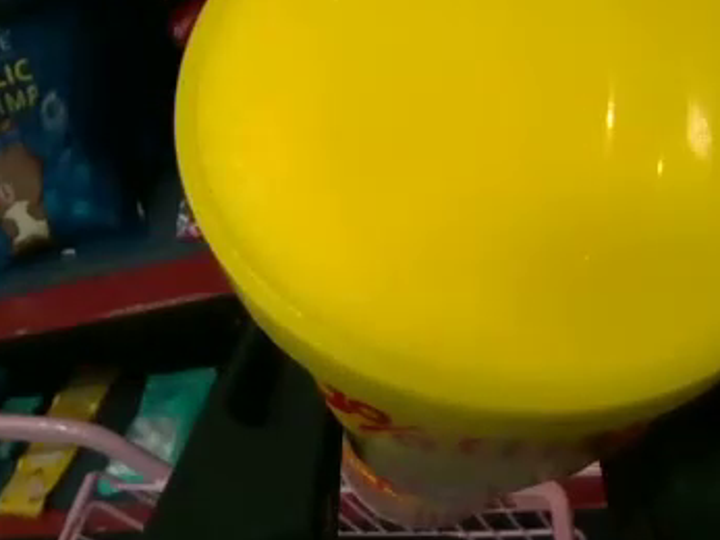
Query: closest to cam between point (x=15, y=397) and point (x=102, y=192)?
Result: Going with point (x=102, y=192).
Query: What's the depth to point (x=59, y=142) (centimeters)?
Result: It's 63.1 centimetres away.
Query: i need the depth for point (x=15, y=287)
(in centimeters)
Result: 66.4 centimetres.
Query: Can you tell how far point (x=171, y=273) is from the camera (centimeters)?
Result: The depth is 57.5 centimetres.
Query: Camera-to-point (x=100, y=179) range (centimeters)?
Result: Close to 63.6 centimetres.
